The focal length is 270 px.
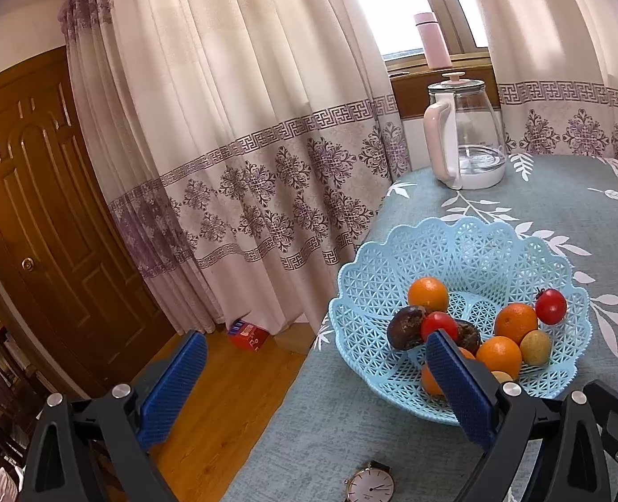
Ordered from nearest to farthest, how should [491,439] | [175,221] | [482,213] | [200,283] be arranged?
[491,439]
[482,213]
[175,221]
[200,283]

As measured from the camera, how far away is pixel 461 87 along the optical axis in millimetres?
337

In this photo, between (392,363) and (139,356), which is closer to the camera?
(392,363)

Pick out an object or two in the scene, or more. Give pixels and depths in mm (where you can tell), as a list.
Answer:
- light blue lattice basket (486,249): 241 mm
- wooden door (45,213)
- wristwatch (368,489): 119 mm

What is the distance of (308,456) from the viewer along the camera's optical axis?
160mm

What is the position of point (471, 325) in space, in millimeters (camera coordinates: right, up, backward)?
(126, -58, -180)

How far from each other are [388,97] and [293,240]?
1.679 feet

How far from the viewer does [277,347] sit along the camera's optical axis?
124.9cm

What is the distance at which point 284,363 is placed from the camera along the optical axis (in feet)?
3.760

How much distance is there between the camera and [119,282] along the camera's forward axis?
1.329 metres

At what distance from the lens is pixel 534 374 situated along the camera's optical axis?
0.131 m

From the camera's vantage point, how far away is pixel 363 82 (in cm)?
56.6

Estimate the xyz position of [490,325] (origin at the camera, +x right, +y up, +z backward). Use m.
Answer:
(0.161, -0.066, -0.198)

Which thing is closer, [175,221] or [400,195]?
[400,195]

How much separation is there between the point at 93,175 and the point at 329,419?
168.8 centimetres

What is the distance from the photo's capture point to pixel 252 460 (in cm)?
17.1

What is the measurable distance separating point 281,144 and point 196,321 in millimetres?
1130

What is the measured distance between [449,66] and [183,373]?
0.769 metres
